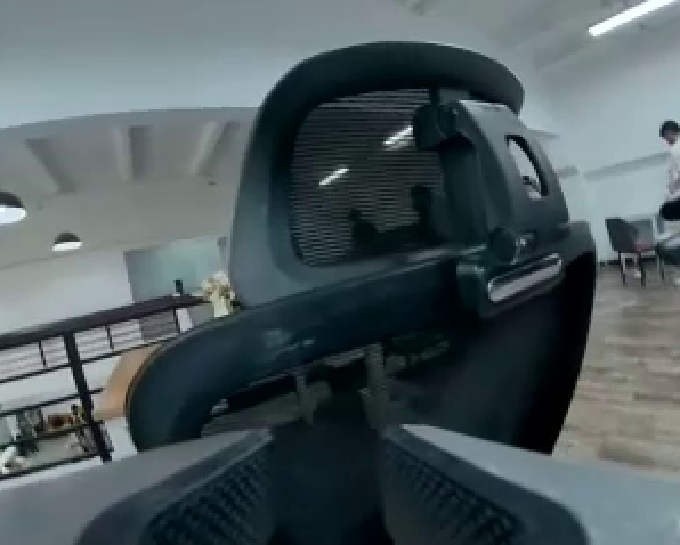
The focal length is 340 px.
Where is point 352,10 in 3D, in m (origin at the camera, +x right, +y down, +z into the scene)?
(0.138, -2.301, 2.550)

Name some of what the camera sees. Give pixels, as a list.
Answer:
- chair (382, 258)

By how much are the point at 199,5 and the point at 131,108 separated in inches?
37.27

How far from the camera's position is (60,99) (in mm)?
1543

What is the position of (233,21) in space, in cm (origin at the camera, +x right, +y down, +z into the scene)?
(-75.7, -182.8, 206.9)

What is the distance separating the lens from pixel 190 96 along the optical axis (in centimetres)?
196.9

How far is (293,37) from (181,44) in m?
0.88

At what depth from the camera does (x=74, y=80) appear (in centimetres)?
157.7

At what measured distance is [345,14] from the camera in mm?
2521

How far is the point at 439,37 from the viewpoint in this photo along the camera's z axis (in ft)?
10.22

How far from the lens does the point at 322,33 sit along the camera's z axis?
2.44m

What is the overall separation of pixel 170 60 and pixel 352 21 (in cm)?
163.0

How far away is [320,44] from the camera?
96.24 inches

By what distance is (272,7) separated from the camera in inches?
86.50
